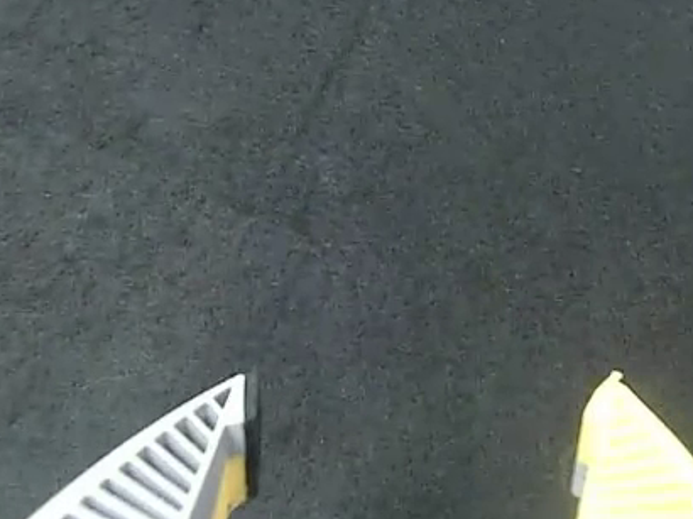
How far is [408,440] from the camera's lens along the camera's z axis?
0.213m

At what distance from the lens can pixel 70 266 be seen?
0.729 feet

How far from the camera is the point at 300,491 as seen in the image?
7.96 inches

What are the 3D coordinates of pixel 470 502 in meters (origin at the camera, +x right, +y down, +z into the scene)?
(0.033, 0.065, 0.208)

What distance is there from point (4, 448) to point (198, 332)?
5.9 cm

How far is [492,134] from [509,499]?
0.403 feet

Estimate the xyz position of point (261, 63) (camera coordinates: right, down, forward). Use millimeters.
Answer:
(-30, -69, 269)

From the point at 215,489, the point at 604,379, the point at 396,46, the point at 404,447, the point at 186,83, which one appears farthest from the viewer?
the point at 396,46

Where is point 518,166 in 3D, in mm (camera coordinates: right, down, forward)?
(58, -31, 265)

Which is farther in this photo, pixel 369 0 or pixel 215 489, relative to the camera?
pixel 369 0

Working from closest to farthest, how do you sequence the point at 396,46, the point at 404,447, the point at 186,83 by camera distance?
the point at 404,447, the point at 186,83, the point at 396,46

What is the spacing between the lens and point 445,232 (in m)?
0.247

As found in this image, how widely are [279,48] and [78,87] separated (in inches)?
2.80

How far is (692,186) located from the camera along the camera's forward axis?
10.74 inches

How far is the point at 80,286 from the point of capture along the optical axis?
22.0 centimetres

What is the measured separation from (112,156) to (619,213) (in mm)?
167

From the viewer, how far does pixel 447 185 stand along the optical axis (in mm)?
256

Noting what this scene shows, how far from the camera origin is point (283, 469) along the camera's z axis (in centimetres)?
20.4

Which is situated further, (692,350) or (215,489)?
(692,350)

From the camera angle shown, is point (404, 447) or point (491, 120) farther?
point (491, 120)

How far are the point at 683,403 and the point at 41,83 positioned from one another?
0.224 metres

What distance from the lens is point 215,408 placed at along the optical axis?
114mm

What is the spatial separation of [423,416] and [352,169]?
0.276 ft
